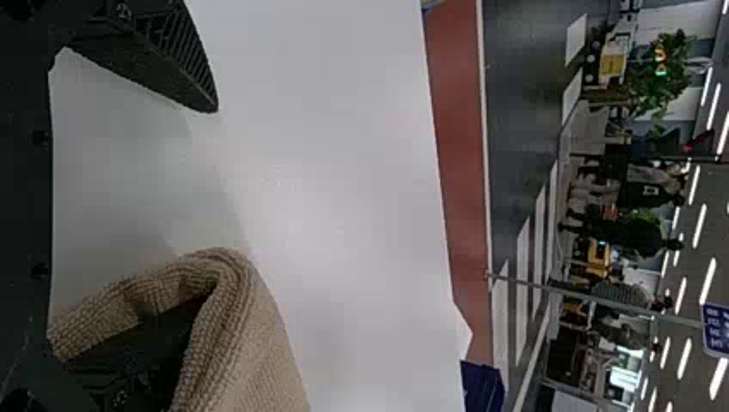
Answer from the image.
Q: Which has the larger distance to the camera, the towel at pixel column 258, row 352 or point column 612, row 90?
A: Point column 612, row 90
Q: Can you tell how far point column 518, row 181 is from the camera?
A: 12.5ft
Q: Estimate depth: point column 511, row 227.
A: 12.5ft
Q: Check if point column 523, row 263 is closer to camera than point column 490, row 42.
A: No
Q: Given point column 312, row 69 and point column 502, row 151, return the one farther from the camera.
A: Point column 502, row 151
